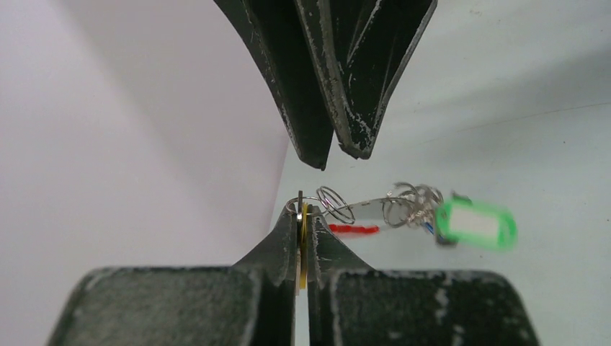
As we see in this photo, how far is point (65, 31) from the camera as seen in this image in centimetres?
50.8

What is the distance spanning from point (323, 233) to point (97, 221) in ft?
1.836

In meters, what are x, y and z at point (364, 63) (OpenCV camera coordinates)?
(0.022, -0.043, 0.121)

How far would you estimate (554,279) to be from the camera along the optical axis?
0.281 meters

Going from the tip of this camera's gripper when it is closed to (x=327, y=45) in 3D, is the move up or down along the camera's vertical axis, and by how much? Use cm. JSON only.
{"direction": "up", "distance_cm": 6.5}

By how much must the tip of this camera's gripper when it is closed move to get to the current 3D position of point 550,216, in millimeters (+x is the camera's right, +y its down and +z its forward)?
(235, 23, 146)

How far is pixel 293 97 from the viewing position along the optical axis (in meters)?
0.137

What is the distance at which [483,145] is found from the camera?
36.7 cm

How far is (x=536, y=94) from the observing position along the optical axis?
33.5 centimetres

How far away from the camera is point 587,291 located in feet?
0.859

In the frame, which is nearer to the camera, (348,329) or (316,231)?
(348,329)

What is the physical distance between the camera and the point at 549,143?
31.3 centimetres

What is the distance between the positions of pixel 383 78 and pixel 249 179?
1.917ft

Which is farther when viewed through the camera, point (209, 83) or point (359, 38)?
point (209, 83)

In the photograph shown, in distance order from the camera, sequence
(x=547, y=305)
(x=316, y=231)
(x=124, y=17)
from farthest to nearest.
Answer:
(x=124, y=17)
(x=547, y=305)
(x=316, y=231)

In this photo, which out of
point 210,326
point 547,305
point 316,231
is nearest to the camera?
point 210,326

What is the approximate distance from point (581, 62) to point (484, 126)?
10.4cm

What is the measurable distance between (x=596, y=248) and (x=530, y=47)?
22.8cm

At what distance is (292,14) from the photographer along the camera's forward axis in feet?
0.432

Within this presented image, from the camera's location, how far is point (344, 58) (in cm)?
11.5

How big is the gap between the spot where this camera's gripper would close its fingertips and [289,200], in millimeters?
523

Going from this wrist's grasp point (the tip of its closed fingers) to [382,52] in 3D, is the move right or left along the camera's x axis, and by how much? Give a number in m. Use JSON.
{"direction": "right", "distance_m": 0.032}

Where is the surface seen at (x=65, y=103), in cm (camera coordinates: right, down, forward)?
(-39.9, -11.5, 50.5)

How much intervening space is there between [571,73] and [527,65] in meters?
0.046

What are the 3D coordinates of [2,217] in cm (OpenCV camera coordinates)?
(-45.7, 6.6, 46.0)

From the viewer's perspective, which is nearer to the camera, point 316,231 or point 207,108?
point 316,231

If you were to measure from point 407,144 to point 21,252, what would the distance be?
0.608 meters
